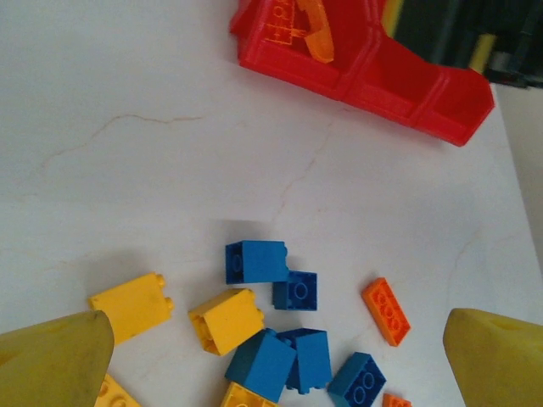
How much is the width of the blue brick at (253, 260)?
3.0 cm

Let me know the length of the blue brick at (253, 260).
4.8 cm

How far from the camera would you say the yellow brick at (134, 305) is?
19.9 cm

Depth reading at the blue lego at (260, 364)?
23.5 cm

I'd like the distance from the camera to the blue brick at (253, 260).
25.0 cm

